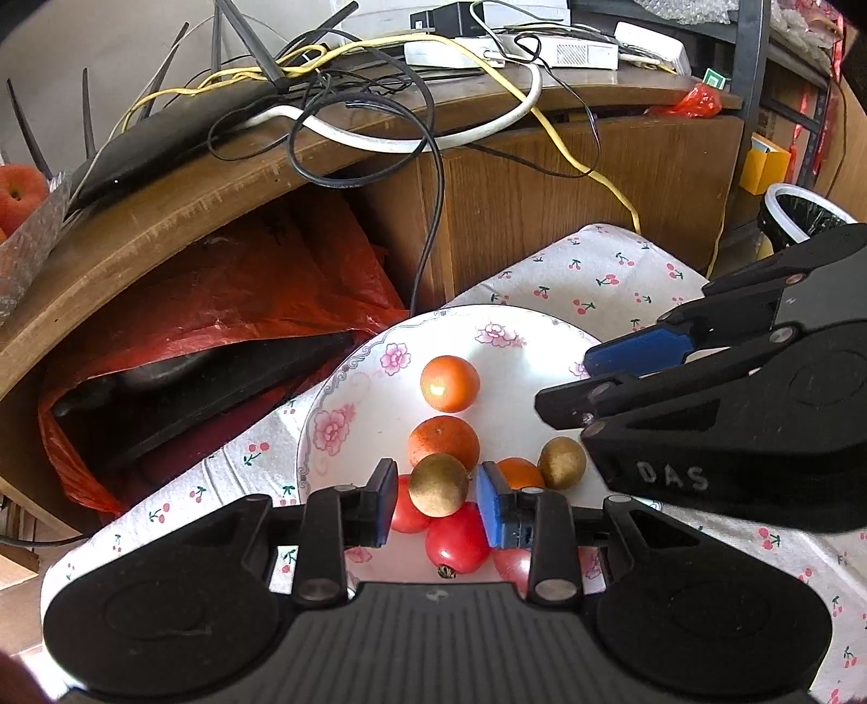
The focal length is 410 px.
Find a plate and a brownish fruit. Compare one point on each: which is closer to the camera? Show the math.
Plate: at (366, 411), depth ≈ 22.6 cm
Brownish fruit: at (438, 480), depth ≈ 16.1 cm
Compare the depths: 16.1 < 22.6
Answer: brownish fruit
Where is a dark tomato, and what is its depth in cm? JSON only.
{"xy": [513, 563], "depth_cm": 14.3}
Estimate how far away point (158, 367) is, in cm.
28.1
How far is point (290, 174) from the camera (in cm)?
17.9
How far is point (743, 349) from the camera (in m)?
0.08
